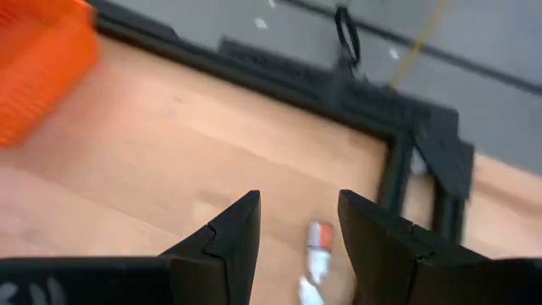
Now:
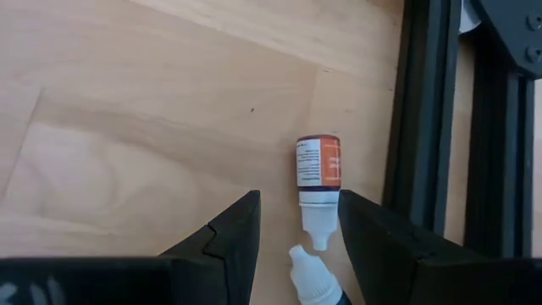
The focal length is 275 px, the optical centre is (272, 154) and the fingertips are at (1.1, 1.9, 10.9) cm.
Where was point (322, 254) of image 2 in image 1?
[317, 286]
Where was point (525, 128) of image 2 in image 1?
[456, 224]
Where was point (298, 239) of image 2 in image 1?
[303, 274]
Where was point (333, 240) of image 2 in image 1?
[324, 279]
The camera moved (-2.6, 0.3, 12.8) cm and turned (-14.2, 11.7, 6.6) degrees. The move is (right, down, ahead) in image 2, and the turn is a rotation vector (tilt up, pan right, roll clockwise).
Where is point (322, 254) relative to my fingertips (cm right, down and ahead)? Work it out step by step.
In image 1: (317, 286)
Lens distortion: small
Corrected for the turn = (317, 286) rotated by (14.2, -11.7, -6.6) degrees = (269, 206)
Disparity in x = 269 - 322 = -53 px
Pixels from centre = 269 - 272 = -3 px
Depth = (focal length · move right - pixels from centre · move ahead) / disparity = (275 · (-2.6) - (-3) · 12.8) / (-53) = (-715 - (-38.4)) / (-53) = -676.6 / (-53) = 12.8 cm
Right of the camera = (x - centre x) · depth / focal length = (322 - 272) · 12.8 / 275 = 2.3 cm
Down from the camera = (y - centre y) · depth / focal length = (254 - 154) · 12.8 / 275 = 4.7 cm
Offset = (right, down, depth) - fingertips = (2.3, 4.7, 12.8) - (1.1, 1.9, 10.9) = (1.2, 2.8, 1.9) cm
Between the fingers? no
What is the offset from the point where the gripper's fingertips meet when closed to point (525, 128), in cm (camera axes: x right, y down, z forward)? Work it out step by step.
In image 1: (456, 224)
Lens distortion: small
Corrected for the turn = (456, 224) rotated by (14.2, -11.7, -6.6) degrees = (383, 135)
Disparity in x = 383 - 525 = -142 px
Pixels from centre = 383 - 272 = 111 px
Depth = (focal length · move right - pixels from centre · move ahead) / disparity = (275 · (-2.6) - 111 · 12.8) / (-142) = (-715 - 1420.8) / (-142) = -2135.8 / (-142) = 15.0 cm
Right of the camera ≈ 14.0 cm
Down from the camera ≈ -1.4 cm
Offset = (right, down, depth) - fingertips = (14.0, -1.4, 15.0) - (1.1, 1.9, 10.9) = (12.9, -3.3, 4.1) cm
Between the fingers? no
